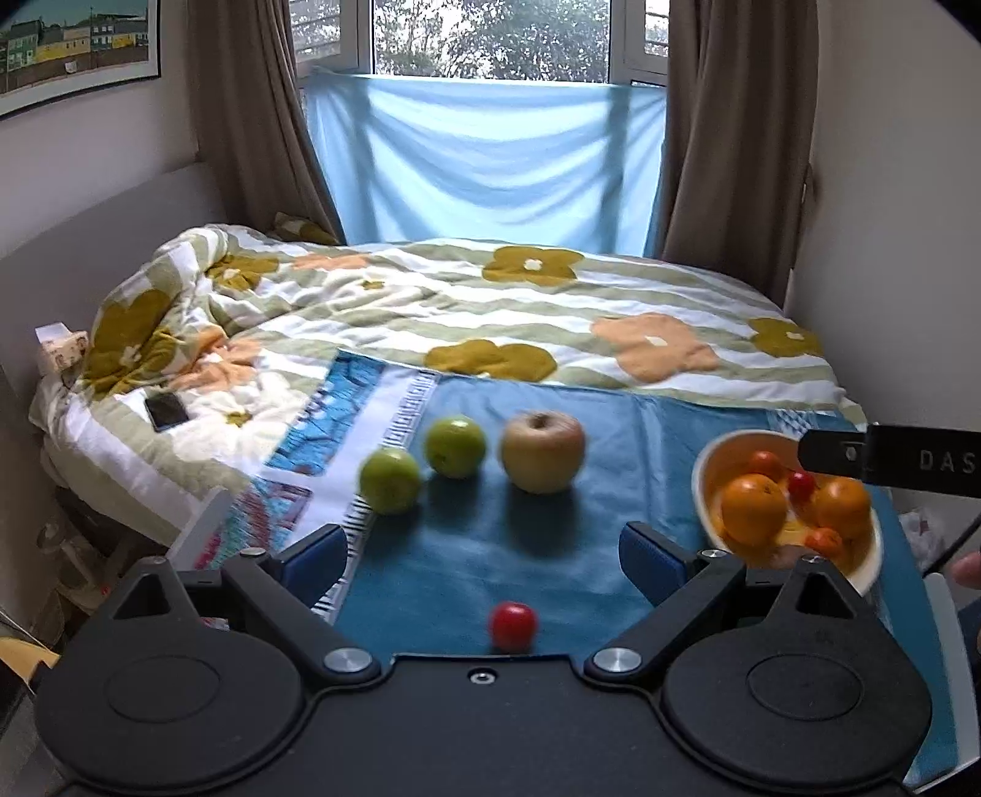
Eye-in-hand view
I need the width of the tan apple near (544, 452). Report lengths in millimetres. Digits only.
70
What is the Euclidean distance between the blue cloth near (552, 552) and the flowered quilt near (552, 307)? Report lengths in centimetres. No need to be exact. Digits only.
83
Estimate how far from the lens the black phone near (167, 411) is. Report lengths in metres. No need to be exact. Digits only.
0.78
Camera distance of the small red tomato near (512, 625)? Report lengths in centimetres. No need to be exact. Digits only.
27
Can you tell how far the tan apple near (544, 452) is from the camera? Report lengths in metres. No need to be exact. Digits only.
0.36
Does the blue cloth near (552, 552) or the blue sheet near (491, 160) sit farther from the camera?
blue sheet
